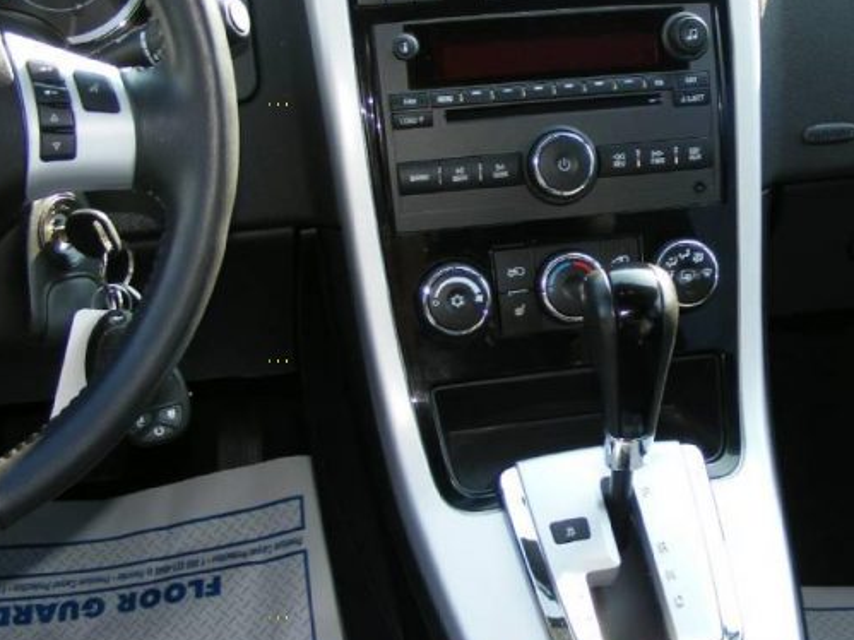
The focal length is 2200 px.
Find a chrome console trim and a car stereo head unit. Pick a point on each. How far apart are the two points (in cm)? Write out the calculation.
Chrome console trim: at (483, 538), depth ≈ 132.9 cm
Car stereo head unit: at (548, 113), depth ≈ 138.0 cm
Offset across the image ≈ 26.3 cm
Depth offset = 138.0 - 132.9 = 5.1 cm
Distance = sqrt(offset across the image^2 + depth offset^2) = sqrt(26.3^2 + 5.1^2) = 26.8 cm
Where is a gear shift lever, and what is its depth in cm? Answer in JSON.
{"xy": [630, 363], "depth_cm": 123.9}
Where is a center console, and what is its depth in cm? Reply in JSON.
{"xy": [567, 272], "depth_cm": 137.9}
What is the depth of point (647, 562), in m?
1.322
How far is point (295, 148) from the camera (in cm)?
142.4
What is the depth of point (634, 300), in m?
1.227
